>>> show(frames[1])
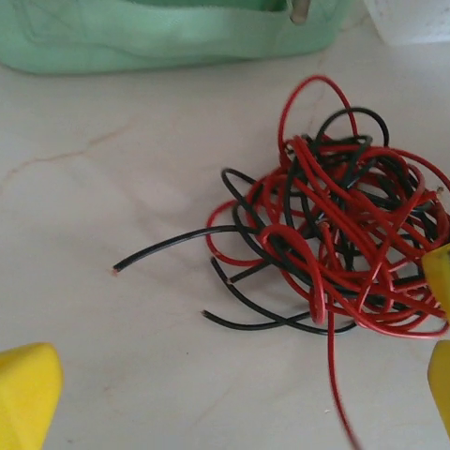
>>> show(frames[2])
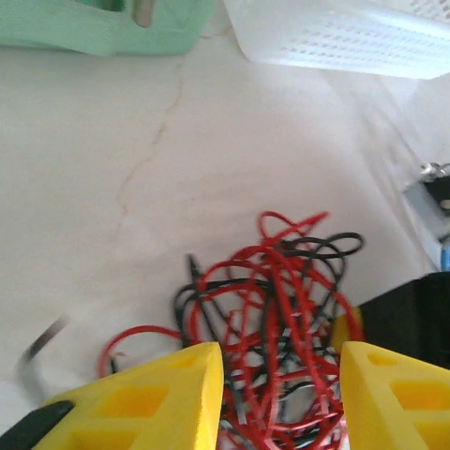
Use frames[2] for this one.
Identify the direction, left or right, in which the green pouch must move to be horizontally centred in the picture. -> right
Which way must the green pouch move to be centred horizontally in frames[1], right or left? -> right
